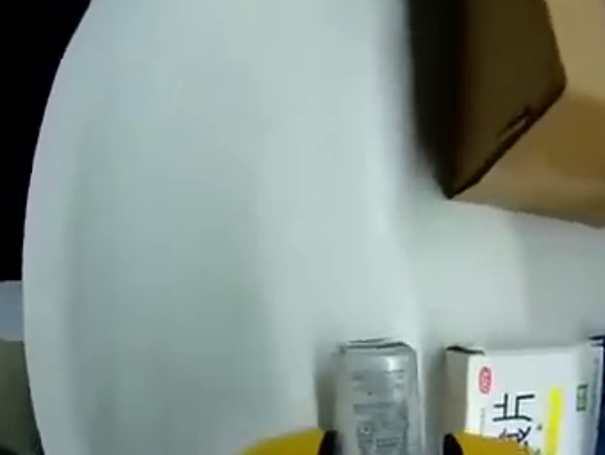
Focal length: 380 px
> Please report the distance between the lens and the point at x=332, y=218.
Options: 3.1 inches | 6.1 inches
6.1 inches
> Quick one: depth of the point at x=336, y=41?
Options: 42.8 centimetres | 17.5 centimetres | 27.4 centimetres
17.5 centimetres
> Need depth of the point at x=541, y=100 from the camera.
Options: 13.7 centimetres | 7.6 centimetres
7.6 centimetres
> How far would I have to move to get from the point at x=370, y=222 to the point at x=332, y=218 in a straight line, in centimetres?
1.5 centimetres
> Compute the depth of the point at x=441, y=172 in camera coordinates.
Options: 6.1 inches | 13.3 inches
6.1 inches
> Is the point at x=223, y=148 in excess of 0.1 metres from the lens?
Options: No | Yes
Yes
